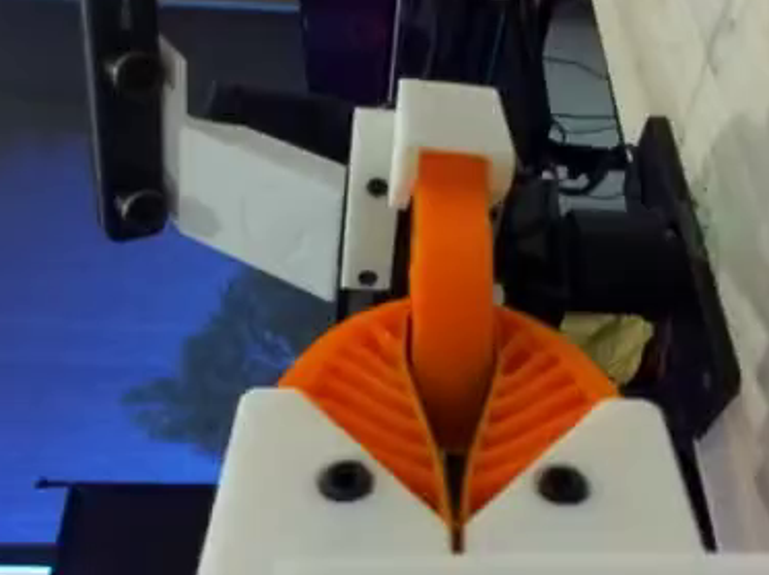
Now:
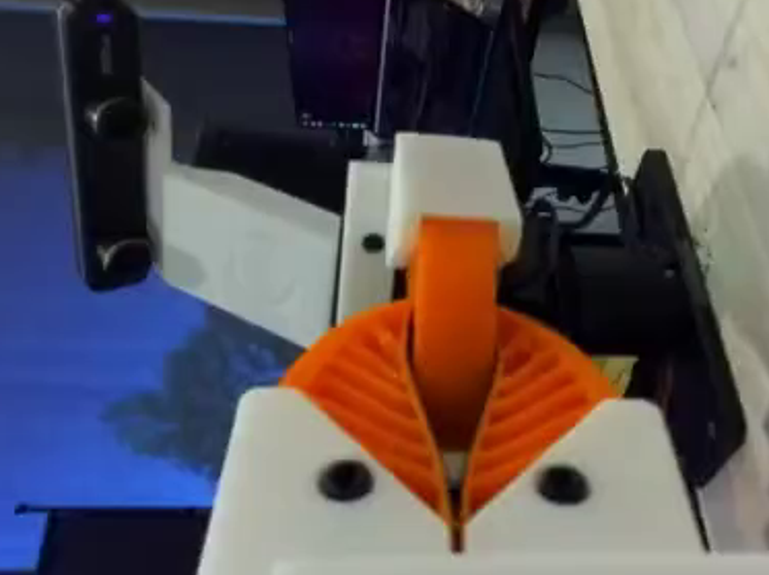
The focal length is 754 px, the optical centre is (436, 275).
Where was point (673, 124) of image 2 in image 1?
[675, 90]
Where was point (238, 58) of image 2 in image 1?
[253, 45]
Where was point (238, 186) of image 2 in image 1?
[250, 139]
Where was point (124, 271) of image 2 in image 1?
[142, 218]
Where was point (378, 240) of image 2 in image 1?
[381, 183]
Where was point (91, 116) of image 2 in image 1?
[111, 70]
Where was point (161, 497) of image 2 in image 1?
[181, 474]
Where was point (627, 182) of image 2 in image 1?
[631, 149]
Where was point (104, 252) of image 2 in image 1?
[122, 202]
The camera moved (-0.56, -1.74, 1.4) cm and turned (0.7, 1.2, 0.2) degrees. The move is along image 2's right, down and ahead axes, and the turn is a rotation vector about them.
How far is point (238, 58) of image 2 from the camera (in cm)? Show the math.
Same point in image 1: (253, 45)
Lens distortion: small
Without the rotation = (253, 45) rotated by (-0.7, -1.2, -0.2) degrees = (236, 55)
Parallax in y = 55 - 58 = -3 px, too small to triangulate
Depth by eye: about 307.7 cm
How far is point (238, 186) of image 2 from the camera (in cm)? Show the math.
Same point in image 1: (250, 139)
Lens distortion: small
Without the rotation = (250, 139) rotated by (-0.7, -1.2, -0.2) degrees = (233, 148)
Parallax in y = 148 - 186 = -38 px
Pixels from centre = 148 - 275 = -127 px
Depth = (focal length * move down - pixels from centre * move ahead) / parallax = (754 * (-1.74) - (-127) * 1.4) / (-38) = (-1311.96 - (-177.8)) / (-38) = -1134.16 / (-38) = 29.8 cm
